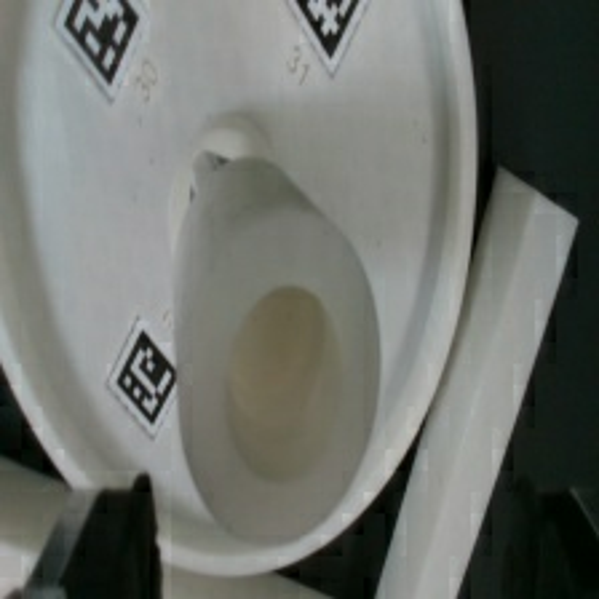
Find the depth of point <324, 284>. 8.8 centimeters
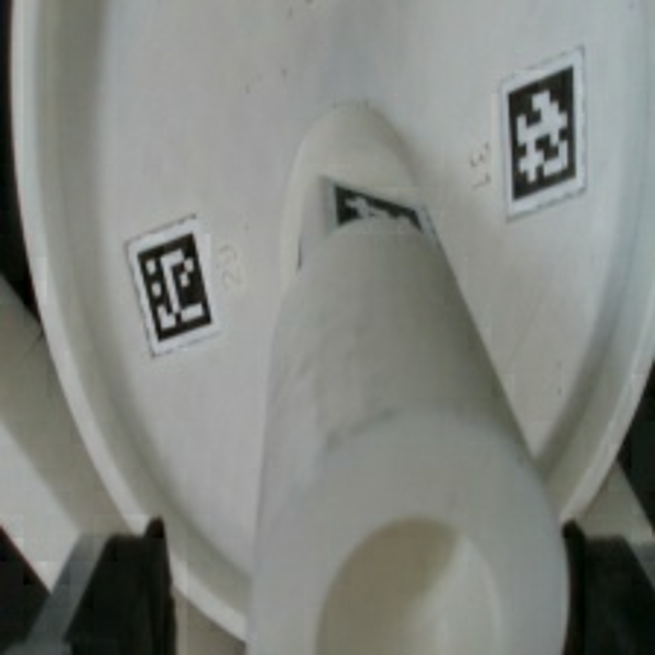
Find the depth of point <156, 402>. 16.7 centimeters
